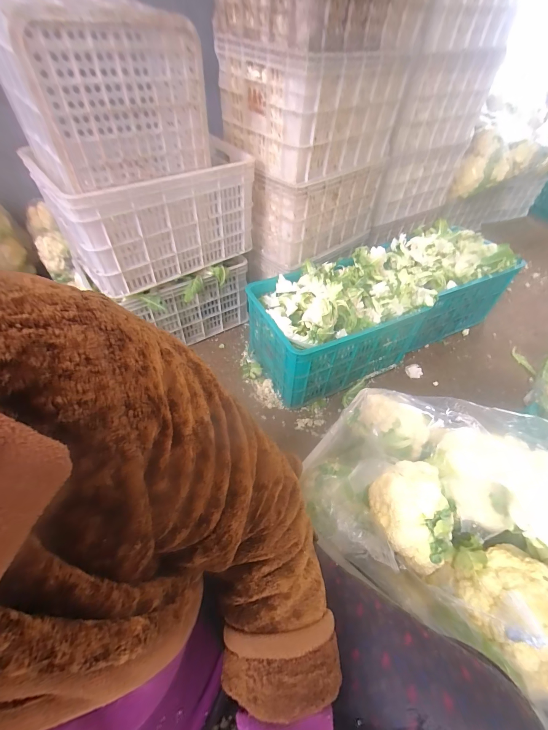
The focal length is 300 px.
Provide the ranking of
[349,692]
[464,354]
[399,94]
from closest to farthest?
[349,692] < [399,94] < [464,354]

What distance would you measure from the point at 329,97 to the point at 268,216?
1.087 ft

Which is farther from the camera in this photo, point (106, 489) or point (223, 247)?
point (223, 247)

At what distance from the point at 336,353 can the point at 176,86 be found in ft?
2.412

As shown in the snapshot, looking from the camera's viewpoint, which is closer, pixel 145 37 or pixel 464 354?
pixel 145 37

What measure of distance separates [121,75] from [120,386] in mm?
783

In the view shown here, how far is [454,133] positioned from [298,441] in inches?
55.95

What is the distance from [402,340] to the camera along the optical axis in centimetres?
100.4

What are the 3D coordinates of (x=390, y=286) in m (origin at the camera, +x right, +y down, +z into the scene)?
(0.388, -0.256, 1.002)

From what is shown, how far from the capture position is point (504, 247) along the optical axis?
106.0cm

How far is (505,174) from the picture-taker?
150.4cm

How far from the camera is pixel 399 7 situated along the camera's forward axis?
824 millimetres

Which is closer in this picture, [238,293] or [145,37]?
[145,37]

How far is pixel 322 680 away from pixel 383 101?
1290 mm

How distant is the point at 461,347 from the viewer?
1.212 m

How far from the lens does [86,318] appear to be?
137mm

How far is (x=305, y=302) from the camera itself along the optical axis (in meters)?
0.923

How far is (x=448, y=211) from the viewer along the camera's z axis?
5.339ft

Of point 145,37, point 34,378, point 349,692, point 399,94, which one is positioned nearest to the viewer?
point 34,378

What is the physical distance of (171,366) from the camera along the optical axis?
6.80 inches

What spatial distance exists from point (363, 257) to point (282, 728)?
101.1 cm

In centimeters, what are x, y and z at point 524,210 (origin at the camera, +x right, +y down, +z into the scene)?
(170.3, -103.7, 204.6)

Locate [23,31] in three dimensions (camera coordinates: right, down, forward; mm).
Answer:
(-403, -537, 526)
